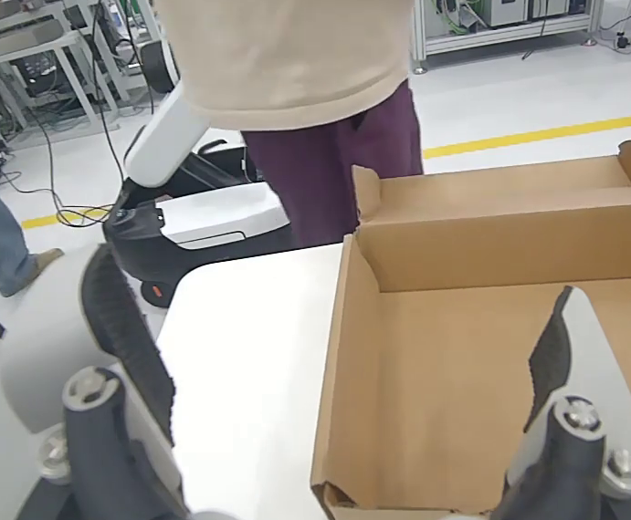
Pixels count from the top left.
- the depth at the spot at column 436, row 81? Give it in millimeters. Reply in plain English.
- It's about 2661 millimeters away.
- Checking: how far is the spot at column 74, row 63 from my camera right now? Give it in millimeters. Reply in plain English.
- The depth is 3427 millimeters.
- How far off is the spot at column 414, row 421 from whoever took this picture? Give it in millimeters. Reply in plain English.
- Somewhere near 288 millimeters.
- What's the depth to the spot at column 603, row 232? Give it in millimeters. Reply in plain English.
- It's about 335 millimeters away.
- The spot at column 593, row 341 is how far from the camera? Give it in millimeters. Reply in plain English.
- 98 millimeters.
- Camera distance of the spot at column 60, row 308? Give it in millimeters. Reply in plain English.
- Estimated at 88 millimeters.
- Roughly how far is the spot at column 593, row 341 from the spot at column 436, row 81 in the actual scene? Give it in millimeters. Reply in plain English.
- Roughly 2878 millimeters in a straight line.
